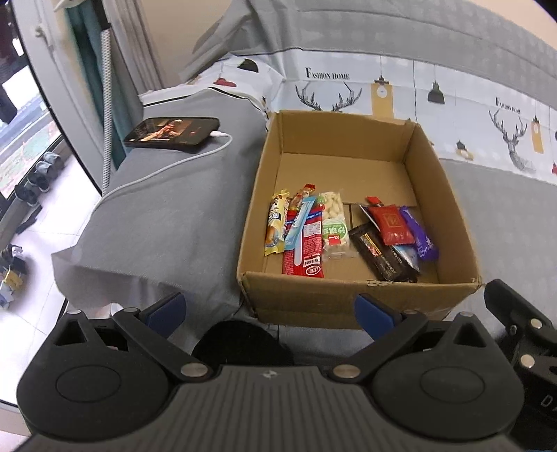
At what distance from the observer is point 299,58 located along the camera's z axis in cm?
55.5

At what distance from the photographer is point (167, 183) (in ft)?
0.99

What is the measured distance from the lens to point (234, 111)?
0.43 metres

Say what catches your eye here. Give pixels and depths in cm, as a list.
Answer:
- charging phone [173, 133]: 35.1 cm
- bed [167, 223]: 27.6 cm

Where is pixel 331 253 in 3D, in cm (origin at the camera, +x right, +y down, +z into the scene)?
(8.3, 3.0, 35.6)

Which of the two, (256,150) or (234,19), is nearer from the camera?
(256,150)

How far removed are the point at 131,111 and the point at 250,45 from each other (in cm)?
43.5

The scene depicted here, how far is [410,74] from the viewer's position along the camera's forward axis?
532mm

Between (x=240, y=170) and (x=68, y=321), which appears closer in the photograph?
(x=68, y=321)

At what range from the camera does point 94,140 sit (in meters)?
0.82

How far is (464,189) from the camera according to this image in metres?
0.46

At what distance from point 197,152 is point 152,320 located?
11.13 inches

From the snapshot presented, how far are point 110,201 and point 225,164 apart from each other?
16.6cm

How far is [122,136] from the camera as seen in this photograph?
2.368 feet

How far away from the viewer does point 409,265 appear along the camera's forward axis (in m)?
0.33

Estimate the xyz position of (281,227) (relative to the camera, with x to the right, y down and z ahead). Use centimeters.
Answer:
(1.4, -0.8, 38.0)

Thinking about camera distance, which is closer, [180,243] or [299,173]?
[180,243]

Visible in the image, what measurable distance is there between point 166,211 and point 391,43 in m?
0.69
